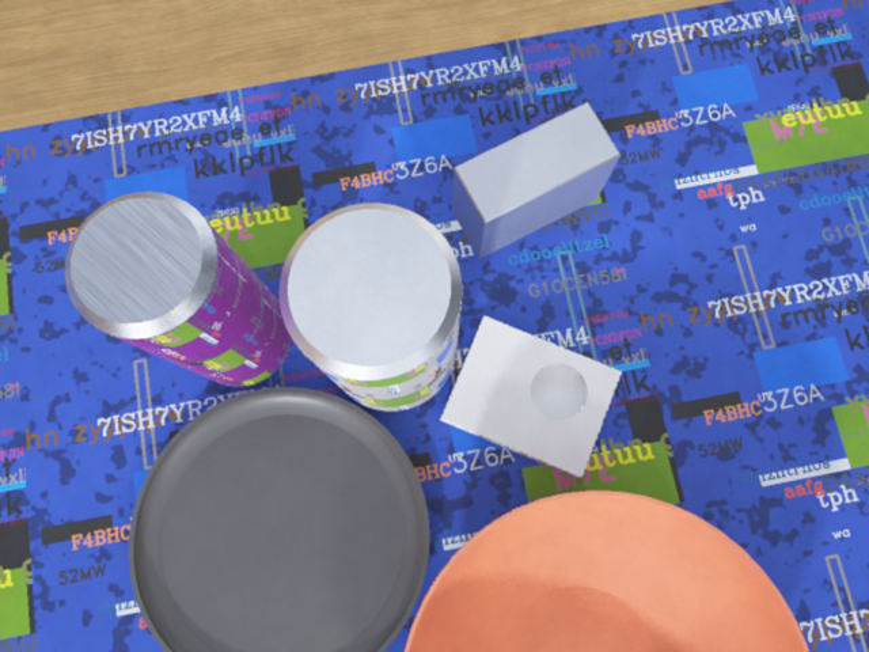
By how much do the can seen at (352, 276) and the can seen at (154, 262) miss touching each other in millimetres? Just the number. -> 19
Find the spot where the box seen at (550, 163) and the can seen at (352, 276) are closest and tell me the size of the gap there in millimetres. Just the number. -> 33
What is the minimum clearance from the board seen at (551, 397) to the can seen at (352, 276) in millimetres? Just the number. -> 5
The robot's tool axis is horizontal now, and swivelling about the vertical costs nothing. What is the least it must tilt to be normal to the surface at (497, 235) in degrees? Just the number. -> 0
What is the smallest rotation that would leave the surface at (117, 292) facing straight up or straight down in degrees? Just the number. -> 0
